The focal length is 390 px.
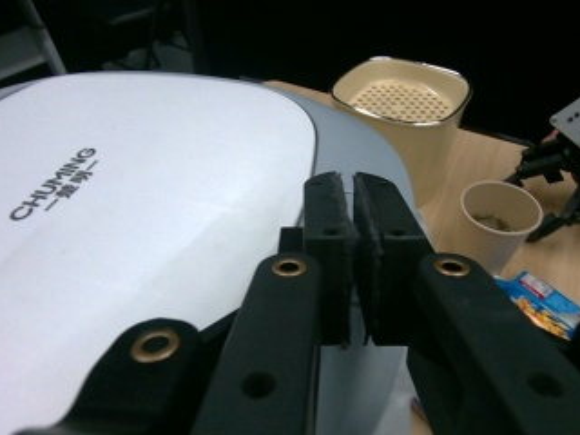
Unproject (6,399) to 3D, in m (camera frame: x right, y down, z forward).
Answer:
(-0.063, 0.041, 0.092)

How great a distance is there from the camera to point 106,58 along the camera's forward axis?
2278 millimetres

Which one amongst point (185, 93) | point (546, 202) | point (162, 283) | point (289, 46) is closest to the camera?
point (162, 283)

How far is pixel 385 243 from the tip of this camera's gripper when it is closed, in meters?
0.031

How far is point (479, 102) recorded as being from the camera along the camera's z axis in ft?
3.275

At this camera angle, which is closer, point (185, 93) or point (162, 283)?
point (162, 283)

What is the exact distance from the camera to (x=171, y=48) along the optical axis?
8.309 ft

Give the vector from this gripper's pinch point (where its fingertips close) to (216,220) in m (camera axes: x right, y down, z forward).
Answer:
(-0.041, -0.001, 0.013)

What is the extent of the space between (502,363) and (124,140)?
0.148 metres

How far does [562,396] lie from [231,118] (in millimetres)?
146

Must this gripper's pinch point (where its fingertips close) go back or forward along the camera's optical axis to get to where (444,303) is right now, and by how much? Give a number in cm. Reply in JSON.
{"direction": "back", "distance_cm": 4.7}

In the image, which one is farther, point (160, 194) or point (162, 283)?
point (160, 194)

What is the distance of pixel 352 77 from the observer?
46.9 centimetres

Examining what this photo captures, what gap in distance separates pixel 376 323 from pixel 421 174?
38.3cm

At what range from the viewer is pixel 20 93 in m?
0.181

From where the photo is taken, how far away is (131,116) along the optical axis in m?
0.166

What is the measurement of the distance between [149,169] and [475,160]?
0.510 meters

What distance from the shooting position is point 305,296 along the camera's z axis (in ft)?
0.221

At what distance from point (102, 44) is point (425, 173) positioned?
2.306 m

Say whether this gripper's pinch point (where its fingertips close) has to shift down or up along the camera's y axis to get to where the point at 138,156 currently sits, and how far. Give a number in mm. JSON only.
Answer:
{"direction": "up", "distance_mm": 24}

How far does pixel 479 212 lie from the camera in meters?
0.400

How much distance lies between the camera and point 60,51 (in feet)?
6.816

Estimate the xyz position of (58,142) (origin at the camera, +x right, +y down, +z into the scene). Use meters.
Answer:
(-0.088, -0.029, 0.156)

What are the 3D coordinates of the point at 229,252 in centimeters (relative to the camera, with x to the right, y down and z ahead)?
(-1.6, 0.9, 10.5)

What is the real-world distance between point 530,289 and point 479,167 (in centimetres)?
22.0

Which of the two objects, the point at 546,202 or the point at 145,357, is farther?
the point at 546,202

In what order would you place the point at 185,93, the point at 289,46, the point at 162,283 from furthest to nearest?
the point at 289,46
the point at 185,93
the point at 162,283
